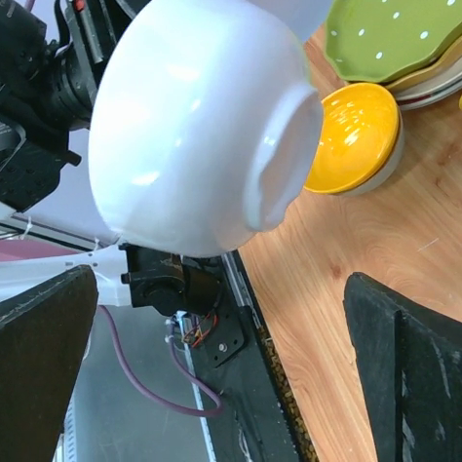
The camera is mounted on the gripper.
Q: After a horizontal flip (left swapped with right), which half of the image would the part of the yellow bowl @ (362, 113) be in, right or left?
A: Left
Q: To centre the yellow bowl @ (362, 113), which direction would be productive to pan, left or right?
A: Right
